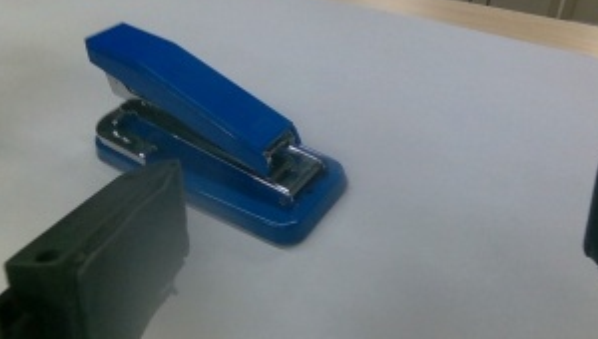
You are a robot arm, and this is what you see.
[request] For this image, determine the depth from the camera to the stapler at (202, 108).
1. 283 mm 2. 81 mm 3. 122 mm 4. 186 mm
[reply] 4
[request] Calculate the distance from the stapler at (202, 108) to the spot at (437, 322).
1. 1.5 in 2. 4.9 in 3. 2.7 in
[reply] 2
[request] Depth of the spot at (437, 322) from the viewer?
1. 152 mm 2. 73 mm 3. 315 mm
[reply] 1
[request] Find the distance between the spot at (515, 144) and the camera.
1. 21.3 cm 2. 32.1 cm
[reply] 1
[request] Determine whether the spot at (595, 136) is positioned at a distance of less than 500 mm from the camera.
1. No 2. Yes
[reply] 2
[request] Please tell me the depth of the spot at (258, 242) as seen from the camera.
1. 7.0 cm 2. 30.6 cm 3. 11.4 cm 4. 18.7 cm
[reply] 4
